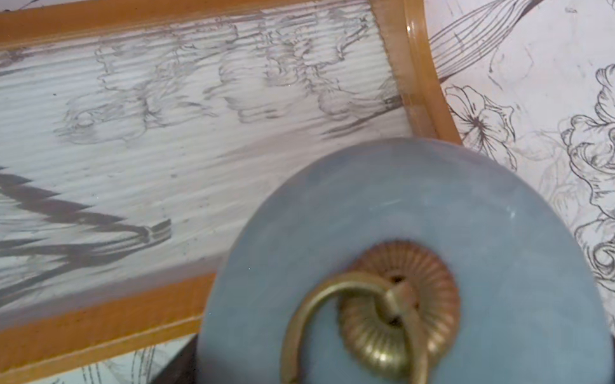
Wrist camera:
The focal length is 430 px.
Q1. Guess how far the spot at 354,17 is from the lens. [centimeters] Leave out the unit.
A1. 27.8

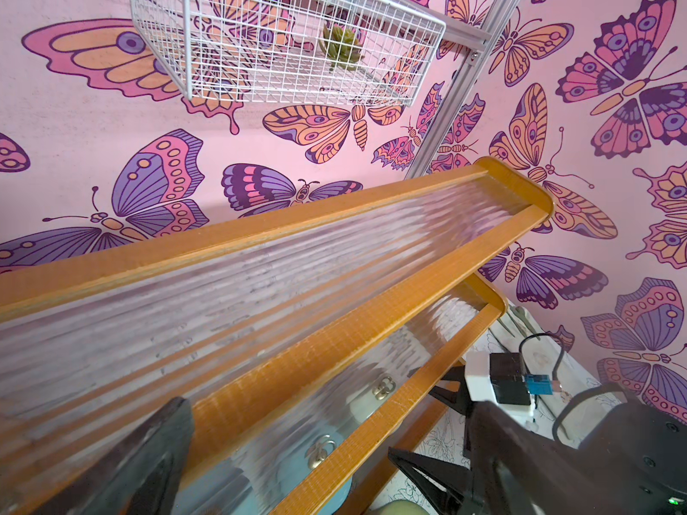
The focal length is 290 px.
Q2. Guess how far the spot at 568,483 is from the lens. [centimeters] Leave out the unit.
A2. 6.8

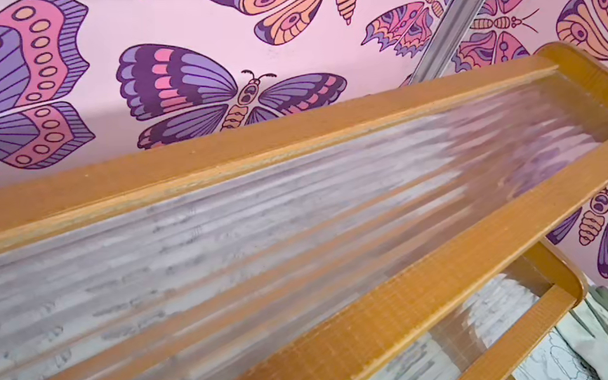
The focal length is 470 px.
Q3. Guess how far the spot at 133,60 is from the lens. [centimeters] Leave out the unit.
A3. 47.5

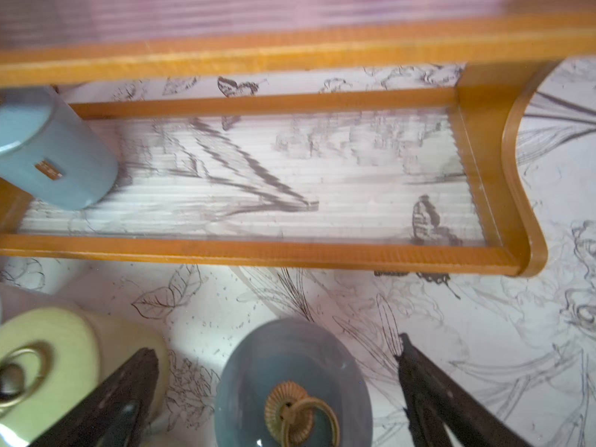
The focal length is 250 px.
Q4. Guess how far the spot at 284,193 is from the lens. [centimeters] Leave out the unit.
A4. 26.1

